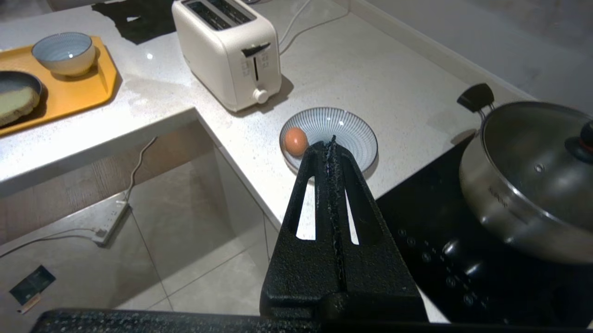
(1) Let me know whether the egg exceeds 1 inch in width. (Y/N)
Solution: Y
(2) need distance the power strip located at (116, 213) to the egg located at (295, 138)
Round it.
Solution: 47 inches
